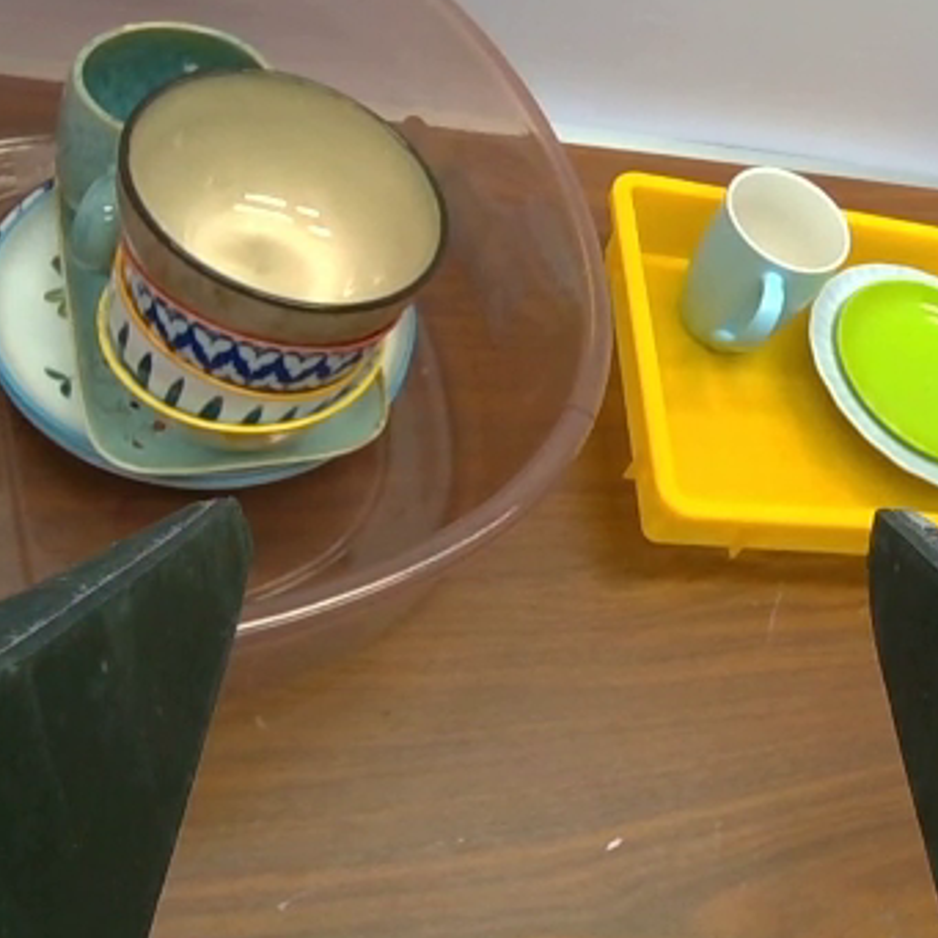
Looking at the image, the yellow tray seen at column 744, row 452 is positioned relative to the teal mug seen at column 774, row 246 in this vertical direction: down.
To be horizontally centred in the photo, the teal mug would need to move left.
